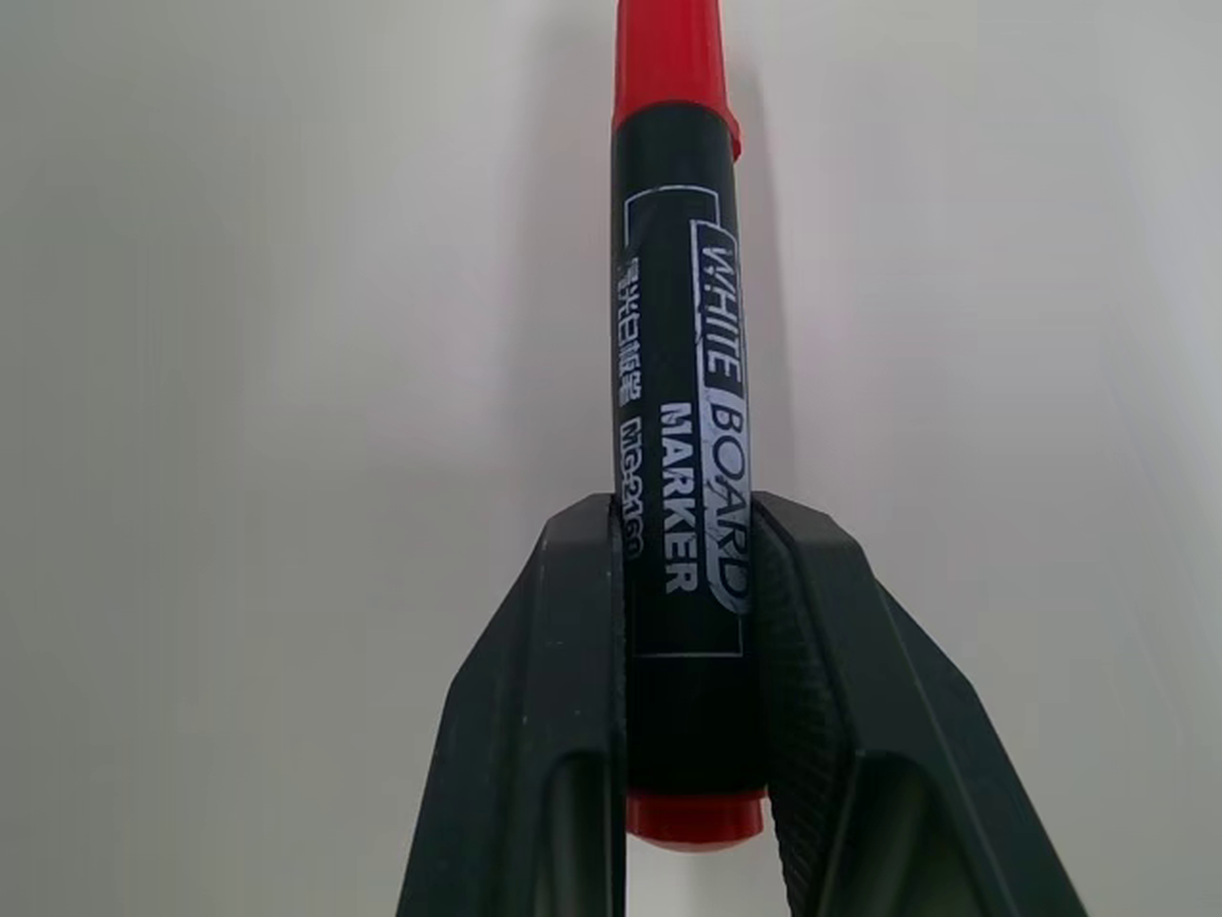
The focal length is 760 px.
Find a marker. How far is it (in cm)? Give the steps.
Pixel: (676, 291)
Endpoints: (614, 426), (748, 422)
Apparent span = √((748 - 614)² + (426 - 422)²) = 134 px
Real span ≈ 1.6 cm
Distance from the camera = focal length · real span / apparent span = 760 · 1.6 / 134 = 9.1 cm
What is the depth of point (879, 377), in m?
0.12
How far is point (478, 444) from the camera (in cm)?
11.8
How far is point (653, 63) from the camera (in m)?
0.10
